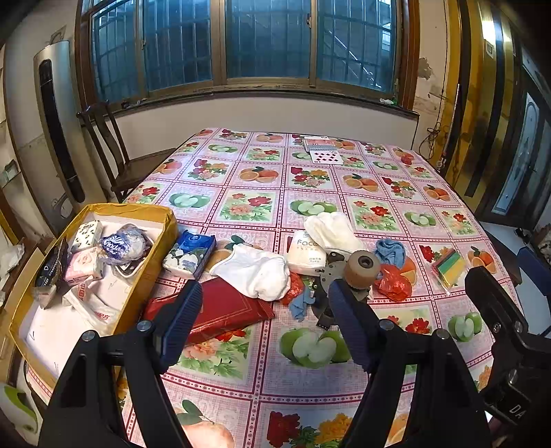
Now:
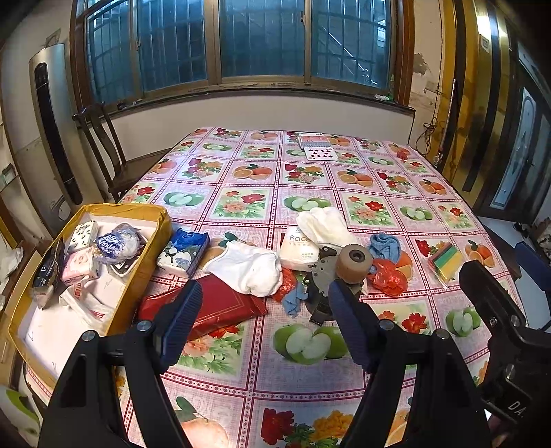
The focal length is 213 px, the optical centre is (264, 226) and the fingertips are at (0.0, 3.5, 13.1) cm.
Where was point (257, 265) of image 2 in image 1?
[266, 269]
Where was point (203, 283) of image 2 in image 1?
[208, 286]
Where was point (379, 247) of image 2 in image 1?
[385, 252]
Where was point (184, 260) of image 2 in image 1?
[191, 263]
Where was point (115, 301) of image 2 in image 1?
[120, 303]
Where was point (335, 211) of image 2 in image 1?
[342, 216]
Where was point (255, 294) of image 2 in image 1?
[263, 298]
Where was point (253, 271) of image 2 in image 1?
[261, 275]
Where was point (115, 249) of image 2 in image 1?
[120, 250]
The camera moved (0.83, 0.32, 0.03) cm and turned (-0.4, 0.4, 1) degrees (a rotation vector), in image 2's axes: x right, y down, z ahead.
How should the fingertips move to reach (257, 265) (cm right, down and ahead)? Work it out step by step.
In image 1: (266, 269)
Lens distortion: small
Corrected for the turn = (266, 269) rotated by (0.4, -0.4, -1) degrees = (265, 267)
Shift in x = 265 - 257 = 8 px, too small to triangulate
Depth ≈ 22.9 cm
Right of the camera = (x - centre x) × depth / focal length = (257 - 264) × 22.9 / 213 = -0.8 cm
Down from the camera = (y - centre y) × depth / focal length = (265 - 226) × 22.9 / 213 = 4.2 cm
From the fingertips = (right, down, depth) - fingertips = (-0.8, 4.2, 22.9) - (0.0, 3.5, 13.1) = (-0.8, 0.7, 9.8) cm
If I closed now, would that point be between the fingertips? no
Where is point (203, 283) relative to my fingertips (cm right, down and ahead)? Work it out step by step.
In image 1: (208, 286)
Lens distortion: small
Corrected for the turn = (208, 286) rotated by (0.4, -0.4, -1) degrees = (208, 285)
Shift in x = 208 - 203 = 5 px, too small to triangulate
Depth ≈ 24.0 cm
Right of the camera ≈ -7.3 cm
Down from the camera ≈ 6.9 cm
From the fingertips = (right, down, depth) - fingertips = (-7.3, 6.9, 24.0) - (0.0, 3.5, 13.1) = (-7.3, 3.4, 10.9) cm
If I closed now, would that point be between the fingertips? no
